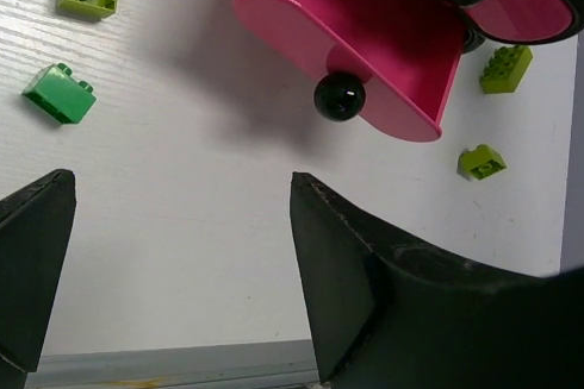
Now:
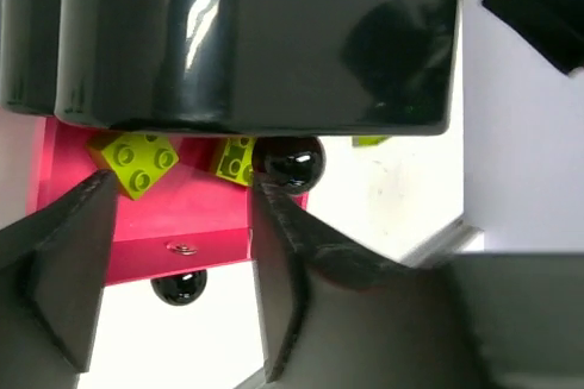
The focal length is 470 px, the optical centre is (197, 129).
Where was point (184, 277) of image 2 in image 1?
[348, 93]
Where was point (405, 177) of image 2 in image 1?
[502, 239]
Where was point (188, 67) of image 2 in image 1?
out of view
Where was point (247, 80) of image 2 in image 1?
out of view
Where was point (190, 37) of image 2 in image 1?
out of view
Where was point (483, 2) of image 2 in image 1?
out of view
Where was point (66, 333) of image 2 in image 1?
on the gripper
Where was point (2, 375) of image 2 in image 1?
on the gripper
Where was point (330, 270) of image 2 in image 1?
on the gripper
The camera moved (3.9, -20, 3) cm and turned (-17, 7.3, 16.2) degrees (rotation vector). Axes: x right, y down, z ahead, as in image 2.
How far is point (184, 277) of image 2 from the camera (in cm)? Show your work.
Same point in image 1: (348, 93)
Lens distortion: small
With the camera's turn undone = (348, 93) rotated by (17, -7.3, -16.2) degrees = (257, -85)
Parallax in y = -85 - 277 = -362 px
Pixels from centre = -85 - 129 = -214 px
Depth = (focal length × move down - pixels from centre × move ahead) / parallax = (470 × (-20) - (-214) × 3) / (-362) = (-9400 - (-642)) / (-362) = -8758 / (-362) = 24.2 cm
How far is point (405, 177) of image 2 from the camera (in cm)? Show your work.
Same point in image 1: (502, 239)
Lens distortion: small
With the camera's turn undone = (502, 239) rotated by (17, -7.3, -16.2) degrees = (422, 22)
Parallax in y = 22 - 177 = -155 px
Pixels from centre = 22 - 129 = -107 px
Depth = (focal length × move down - pixels from centre × move ahead) / parallax = (470 × (-20) - (-107) × 3) / (-155) = (-9400 - (-321)) / (-155) = -9079 / (-155) = 58.6 cm
